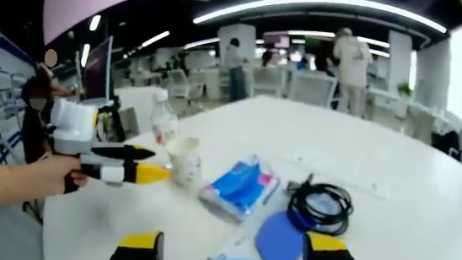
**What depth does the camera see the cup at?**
0.308 meters.

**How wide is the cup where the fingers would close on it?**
0.056 meters.

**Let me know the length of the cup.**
0.097 meters.

